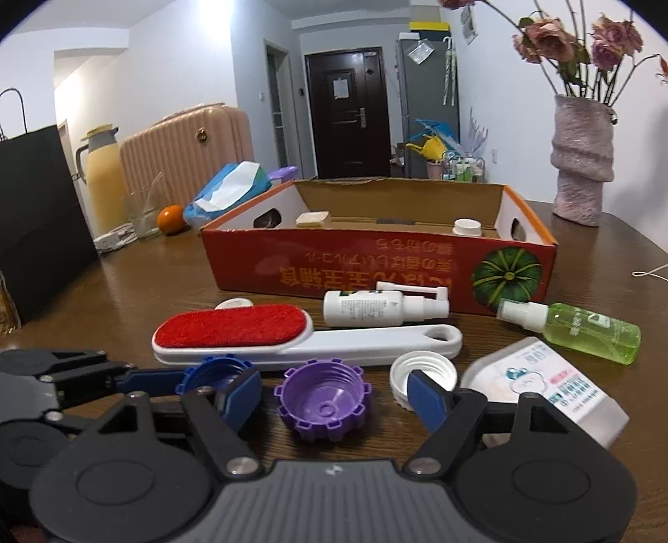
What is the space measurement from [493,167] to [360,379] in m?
1.899

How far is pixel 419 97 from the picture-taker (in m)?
2.361

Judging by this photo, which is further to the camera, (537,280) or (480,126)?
(480,126)

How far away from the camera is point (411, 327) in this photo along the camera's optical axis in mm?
212

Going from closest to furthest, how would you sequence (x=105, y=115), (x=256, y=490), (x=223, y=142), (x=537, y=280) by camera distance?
(x=256, y=490) < (x=537, y=280) < (x=223, y=142) < (x=105, y=115)

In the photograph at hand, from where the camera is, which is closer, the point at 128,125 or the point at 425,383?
the point at 425,383

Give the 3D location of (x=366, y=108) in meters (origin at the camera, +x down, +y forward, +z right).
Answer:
(-2.840, 3.936, 0.447)

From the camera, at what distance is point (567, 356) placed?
0.617ft

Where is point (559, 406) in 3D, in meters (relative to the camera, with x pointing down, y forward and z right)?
(0.048, 0.110, 0.102)

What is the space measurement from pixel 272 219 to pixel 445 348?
292mm

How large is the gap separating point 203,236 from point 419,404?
0.263 m

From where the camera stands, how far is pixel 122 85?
2.184 metres

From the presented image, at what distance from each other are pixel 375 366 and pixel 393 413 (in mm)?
41

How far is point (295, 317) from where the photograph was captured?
21.9 cm

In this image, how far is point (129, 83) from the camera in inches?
85.59

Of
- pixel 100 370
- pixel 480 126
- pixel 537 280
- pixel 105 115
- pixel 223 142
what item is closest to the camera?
pixel 100 370

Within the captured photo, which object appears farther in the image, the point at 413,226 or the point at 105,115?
the point at 105,115

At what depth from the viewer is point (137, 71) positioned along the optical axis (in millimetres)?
2097

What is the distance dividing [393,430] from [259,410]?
83mm

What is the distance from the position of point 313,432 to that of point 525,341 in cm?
12.8

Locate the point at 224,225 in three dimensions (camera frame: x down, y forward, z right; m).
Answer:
(-0.083, 0.316, -0.121)

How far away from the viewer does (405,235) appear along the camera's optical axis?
22.8 centimetres

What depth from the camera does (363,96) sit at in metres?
3.836
